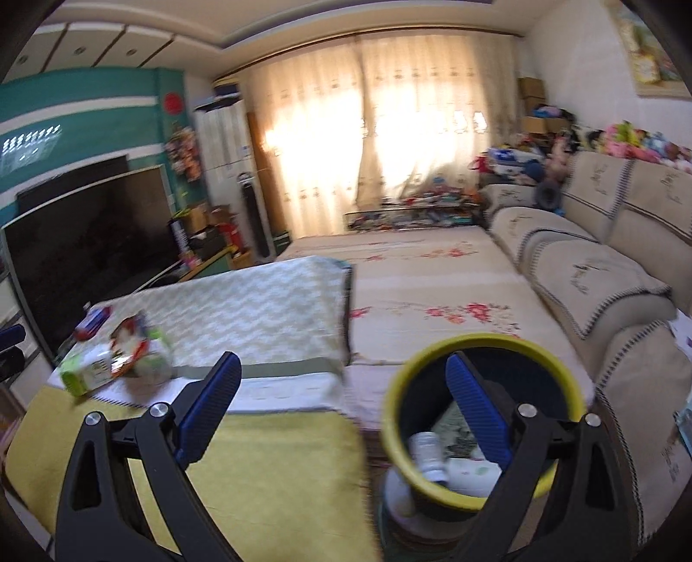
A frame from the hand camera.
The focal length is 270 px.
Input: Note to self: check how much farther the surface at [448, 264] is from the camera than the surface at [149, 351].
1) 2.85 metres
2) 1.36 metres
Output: 2
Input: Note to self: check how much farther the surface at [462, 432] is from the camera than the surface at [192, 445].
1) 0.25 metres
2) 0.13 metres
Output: 1
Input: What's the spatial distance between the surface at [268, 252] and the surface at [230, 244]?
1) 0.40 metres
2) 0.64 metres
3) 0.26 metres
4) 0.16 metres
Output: 1
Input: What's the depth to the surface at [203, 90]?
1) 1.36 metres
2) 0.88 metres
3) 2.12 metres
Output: 3
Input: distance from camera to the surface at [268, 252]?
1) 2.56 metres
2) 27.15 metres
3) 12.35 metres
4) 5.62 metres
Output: 1
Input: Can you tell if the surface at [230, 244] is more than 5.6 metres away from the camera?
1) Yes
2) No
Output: 2
